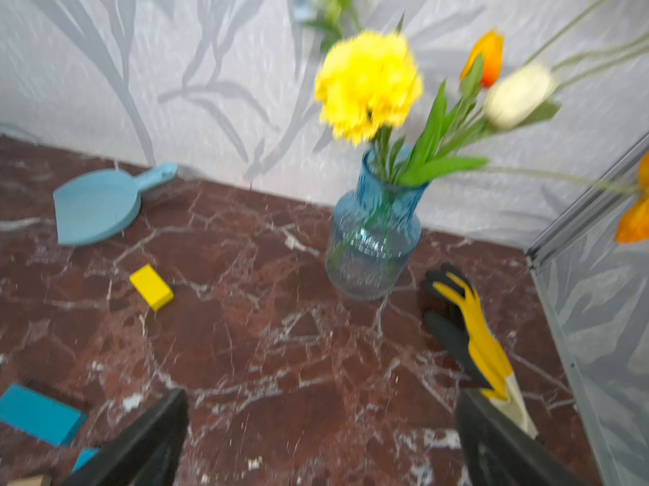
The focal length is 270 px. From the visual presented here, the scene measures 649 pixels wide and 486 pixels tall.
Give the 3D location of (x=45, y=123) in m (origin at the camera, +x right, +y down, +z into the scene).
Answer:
(-0.561, -0.224, 0.541)

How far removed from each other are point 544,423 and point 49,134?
3.204 feet

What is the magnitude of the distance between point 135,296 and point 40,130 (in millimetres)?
454

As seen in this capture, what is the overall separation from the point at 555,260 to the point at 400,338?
37.8 centimetres

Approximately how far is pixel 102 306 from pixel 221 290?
0.516 feet

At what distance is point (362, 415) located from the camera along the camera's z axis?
34.0 cm

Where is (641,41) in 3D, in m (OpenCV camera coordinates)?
(0.378, -0.224, 0.330)

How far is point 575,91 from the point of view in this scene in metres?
0.375

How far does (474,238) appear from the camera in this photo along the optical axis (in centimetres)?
56.9

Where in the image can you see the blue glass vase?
(373, 248)

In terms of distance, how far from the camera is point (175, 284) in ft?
1.348

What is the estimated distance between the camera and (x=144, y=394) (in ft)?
1.064

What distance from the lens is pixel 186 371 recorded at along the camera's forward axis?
34.4 cm

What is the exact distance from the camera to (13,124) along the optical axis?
1.824 ft

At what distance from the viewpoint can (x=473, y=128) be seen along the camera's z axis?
25.3cm

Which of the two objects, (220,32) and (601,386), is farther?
(601,386)

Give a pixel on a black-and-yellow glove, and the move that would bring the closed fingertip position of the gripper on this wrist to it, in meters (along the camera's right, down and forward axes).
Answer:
(471, 333), offset (0.195, 0.061, 0.270)

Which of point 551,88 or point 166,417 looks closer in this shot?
point 166,417

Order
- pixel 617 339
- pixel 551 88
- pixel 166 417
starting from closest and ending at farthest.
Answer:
pixel 166 417 → pixel 551 88 → pixel 617 339
